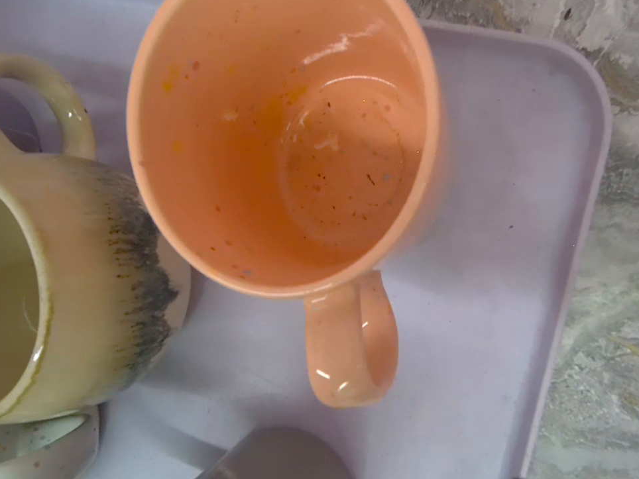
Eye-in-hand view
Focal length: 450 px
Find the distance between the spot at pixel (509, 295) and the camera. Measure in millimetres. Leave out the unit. 189
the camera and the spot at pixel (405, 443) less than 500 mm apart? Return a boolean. true
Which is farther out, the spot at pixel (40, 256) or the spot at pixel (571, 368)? spot at pixel (571, 368)
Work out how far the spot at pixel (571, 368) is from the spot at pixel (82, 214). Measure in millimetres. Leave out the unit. 205
